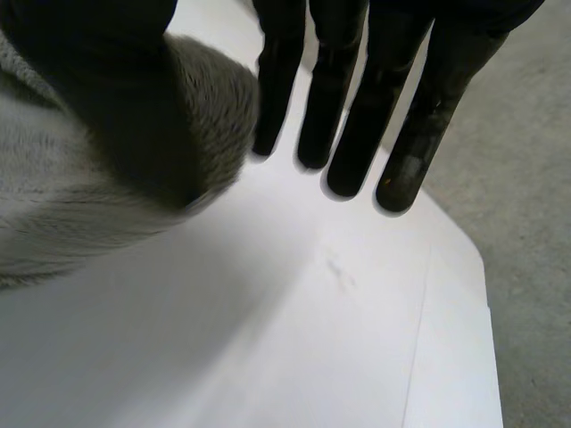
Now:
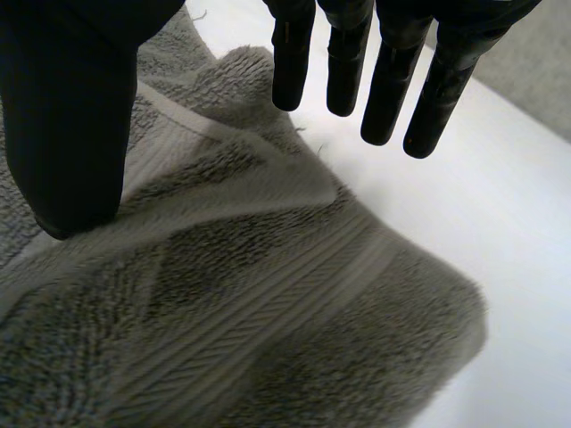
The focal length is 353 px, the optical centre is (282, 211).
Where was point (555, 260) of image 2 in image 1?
[332, 211]
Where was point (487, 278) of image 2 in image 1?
[276, 208]
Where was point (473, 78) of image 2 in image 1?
hidden
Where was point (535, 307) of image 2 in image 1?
[303, 229]
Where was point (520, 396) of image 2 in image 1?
[270, 264]
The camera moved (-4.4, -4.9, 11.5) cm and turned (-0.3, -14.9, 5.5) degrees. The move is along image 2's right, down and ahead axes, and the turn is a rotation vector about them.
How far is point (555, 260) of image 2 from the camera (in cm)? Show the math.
Match in image 1: (332, 211)
Lens distortion: small
With the camera's turn undone = (332, 211) rotated by (0.3, 14.9, -5.5) degrees = (431, 199)
Shift in x = 431 - 555 = -124 px
Pixels from centre = 431 - 282 = 149 px
Depth = (focal length × move right - pixels from centre × move ahead) / shift = (353 × (-4.4) - 149 × 11.5) / (-124) = (-1553.2 - 1713.5) / (-124) = -3266.7 / (-124) = 26.3 cm
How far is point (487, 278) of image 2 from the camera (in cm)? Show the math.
Match in image 1: (276, 208)
Lens distortion: small
With the camera's turn undone = (276, 208) rotated by (0.3, 14.9, -5.5) degrees = (369, 202)
Shift in x = 369 - 487 = -118 px
Pixels from centre = 369 - 282 = 87 px
Depth = (focal length × move right - pixels from centre × move ahead) / shift = (353 × (-4.4) - 87 × 11.5) / (-118) = (-1553.2 - 1000.5) / (-118) = -2553.7 / (-118) = 21.6 cm
